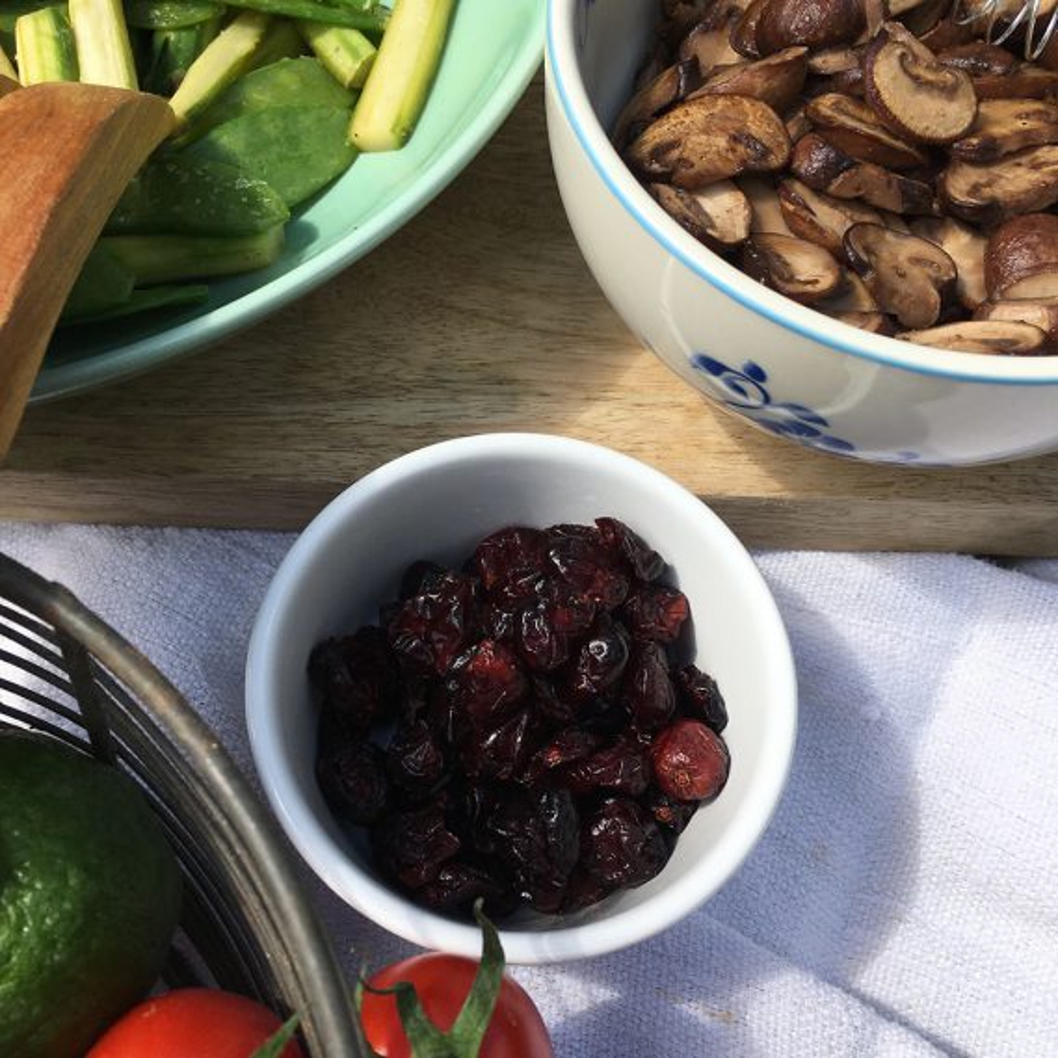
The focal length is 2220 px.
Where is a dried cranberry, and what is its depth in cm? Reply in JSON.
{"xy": [536, 837], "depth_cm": 34.9}
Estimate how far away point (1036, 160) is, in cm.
35.4
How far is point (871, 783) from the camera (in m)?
0.394
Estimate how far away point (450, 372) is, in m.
0.400
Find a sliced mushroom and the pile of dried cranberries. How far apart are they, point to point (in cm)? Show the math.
Sliced mushroom: pixel (711, 142), depth: about 35.3 cm
Pile of dried cranberries: pixel (521, 724), depth: about 35.7 cm
Difference across the image: about 9.8 cm
Depth difference = 35.7 - 35.3 = 0.4 cm
Straight-line distance = sqrt(difference across the image^2 + depth difference^2) = sqrt(9.8^2 + 0.4^2) = 9.8 cm
